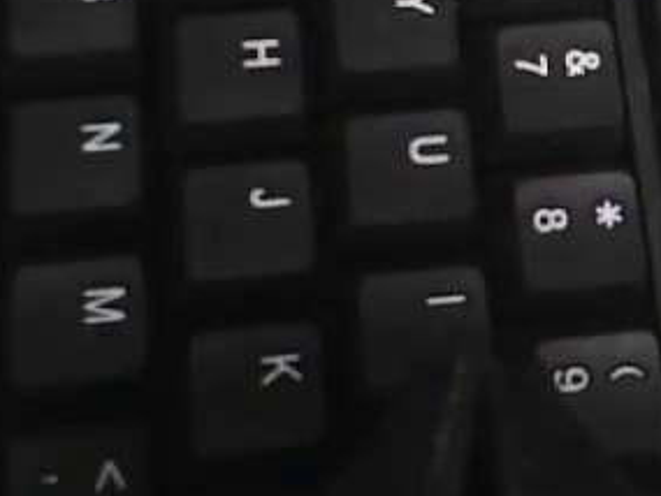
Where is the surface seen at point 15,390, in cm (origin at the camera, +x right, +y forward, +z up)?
(-3.4, 13.3, -1.5)

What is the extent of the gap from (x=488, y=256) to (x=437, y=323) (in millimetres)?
10

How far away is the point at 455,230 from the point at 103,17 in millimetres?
49

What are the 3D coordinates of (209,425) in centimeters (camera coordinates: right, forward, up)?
(-1.3, 13.0, -1.9)

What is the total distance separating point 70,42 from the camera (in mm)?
140

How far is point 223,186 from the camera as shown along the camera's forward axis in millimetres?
135

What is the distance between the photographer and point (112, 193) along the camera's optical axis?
135 mm

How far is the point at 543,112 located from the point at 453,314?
0.027 metres

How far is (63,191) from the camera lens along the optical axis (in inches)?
5.35

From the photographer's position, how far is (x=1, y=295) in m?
0.135

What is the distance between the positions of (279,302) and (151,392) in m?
0.017

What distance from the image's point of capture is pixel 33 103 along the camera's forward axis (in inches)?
5.45

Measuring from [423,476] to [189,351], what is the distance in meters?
0.048

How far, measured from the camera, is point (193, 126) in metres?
0.137

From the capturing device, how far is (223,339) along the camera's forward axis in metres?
0.131

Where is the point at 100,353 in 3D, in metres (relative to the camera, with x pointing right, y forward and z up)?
(-0.025, 0.132, -0.012)

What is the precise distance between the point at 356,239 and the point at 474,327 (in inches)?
0.67

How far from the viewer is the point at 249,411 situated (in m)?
0.130
